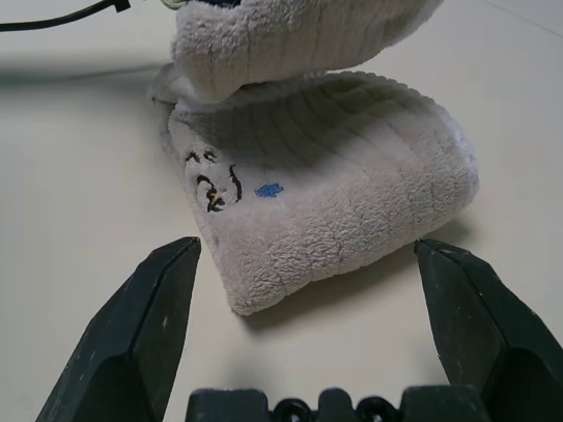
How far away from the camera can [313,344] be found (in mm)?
161

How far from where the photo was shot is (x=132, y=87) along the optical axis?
0.300 metres

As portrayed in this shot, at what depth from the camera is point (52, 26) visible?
1.235 ft

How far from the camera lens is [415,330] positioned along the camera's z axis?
6.69 inches

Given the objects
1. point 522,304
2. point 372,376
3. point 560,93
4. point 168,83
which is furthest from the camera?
point 560,93

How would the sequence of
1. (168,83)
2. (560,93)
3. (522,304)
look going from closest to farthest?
(522,304), (168,83), (560,93)

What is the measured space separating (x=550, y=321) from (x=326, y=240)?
0.107 meters

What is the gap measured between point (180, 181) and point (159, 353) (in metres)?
0.149

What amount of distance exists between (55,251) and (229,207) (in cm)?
8.6

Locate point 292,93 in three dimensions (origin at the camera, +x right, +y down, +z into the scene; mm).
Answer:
(6, -62, 216)

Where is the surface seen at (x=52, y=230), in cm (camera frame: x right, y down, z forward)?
(-11.2, 1.0, 19.3)

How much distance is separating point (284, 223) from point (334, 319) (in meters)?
0.046

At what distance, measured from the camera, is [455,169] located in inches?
6.87

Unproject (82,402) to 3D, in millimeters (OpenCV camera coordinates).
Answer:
(-32, 31, 64)

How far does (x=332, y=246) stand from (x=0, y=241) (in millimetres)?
156

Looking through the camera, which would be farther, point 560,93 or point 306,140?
point 560,93

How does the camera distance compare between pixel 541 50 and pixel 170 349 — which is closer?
pixel 170 349

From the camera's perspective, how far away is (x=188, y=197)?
8.33 inches

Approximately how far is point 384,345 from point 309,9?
0.134 m

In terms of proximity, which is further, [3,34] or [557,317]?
[3,34]

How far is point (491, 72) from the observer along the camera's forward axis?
1.188 feet

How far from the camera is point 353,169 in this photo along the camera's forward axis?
6.95 inches

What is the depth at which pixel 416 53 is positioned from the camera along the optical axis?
37.9 centimetres
